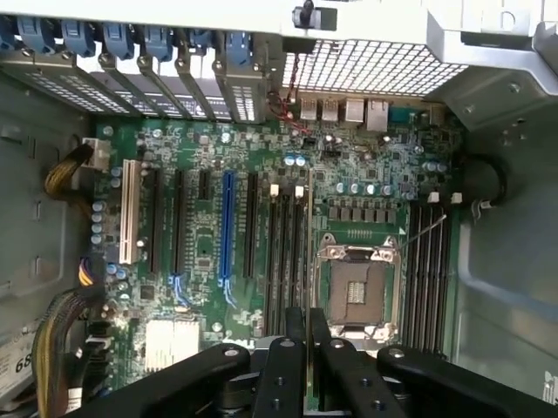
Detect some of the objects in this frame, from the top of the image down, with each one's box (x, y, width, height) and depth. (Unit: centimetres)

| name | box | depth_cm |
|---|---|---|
| green motherboard | [92, 108, 369, 281] | 29.7 |
| black yellow cable bundle | [44, 144, 49, 74] | 22.4 |
| white PCI slot | [119, 159, 22, 105] | 27.9 |
| black RAM slot | [148, 169, 15, 105] | 28.5 |
| black PCIe slot | [171, 170, 16, 104] | 29.1 |
| black RAM slot | [198, 170, 13, 30] | 29.0 |
| blue PCIe slot | [218, 171, 17, 123] | 28.8 |
| black RAM slot | [243, 173, 15, 106] | 29.4 |
| black PCIe slot | [274, 194, 16, 140] | 29.8 |
| black PCIe slot | [263, 200, 15, 135] | 29.8 |
| black RAM slot | [289, 201, 15, 106] | 29.7 |
| black yellow cable bundle | [78, 258, 17, 29] | 25.5 |
| black yellow cable bundle | [32, 286, 72, 132] | 21.0 |

